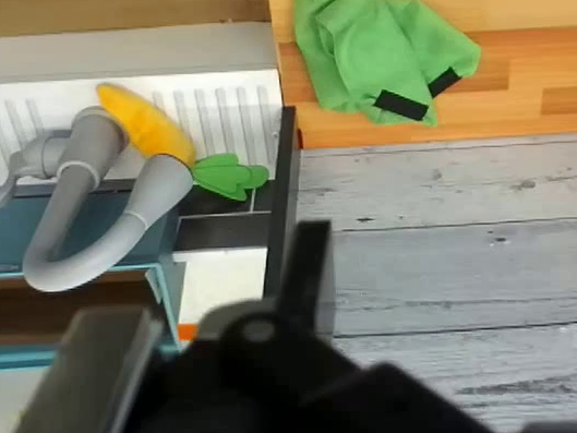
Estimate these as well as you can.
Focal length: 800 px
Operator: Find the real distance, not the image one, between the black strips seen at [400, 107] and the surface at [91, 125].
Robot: roughly 11.2 inches
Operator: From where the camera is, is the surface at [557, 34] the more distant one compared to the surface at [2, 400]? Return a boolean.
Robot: False
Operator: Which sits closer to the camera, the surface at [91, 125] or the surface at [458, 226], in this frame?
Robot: The surface at [458, 226] is nearer.
